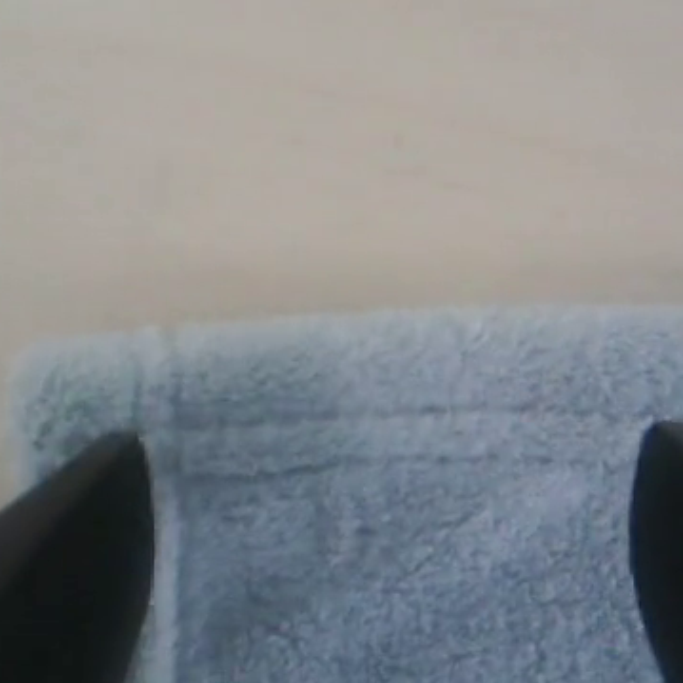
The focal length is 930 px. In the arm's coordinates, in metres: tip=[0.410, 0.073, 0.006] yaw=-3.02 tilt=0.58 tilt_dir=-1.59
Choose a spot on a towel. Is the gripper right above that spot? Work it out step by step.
Towel: pixel (394, 596)
Spot straight below the gripper: (393, 533)
Offset right in the image: about 0.000 m
Offset up in the image: about -0.009 m
Image right, in the arm's axes = (cos(yaw), sin(yaw)) = (cos(-3.02), sin(-3.02)) = (-0.993, -0.121)
Image up, in the arm's axes = (-sin(yaw), cos(yaw)) = (0.121, -0.993)
Move = offset right * image right + offset up * image up = 0.000 * (-0.993, -0.121) + (-0.009) * (0.121, -0.993) = (-0.001, 0.009) m
New position = tip + move = (0.410, 0.073) + (-0.001, 0.009) = (0.409, 0.082) m
Distance to move = sqrt((-0.001)^2 + 0.009^2) = 0.009 m
Lined up (within 0.02 m)? 0.009 < 0.02, so yes
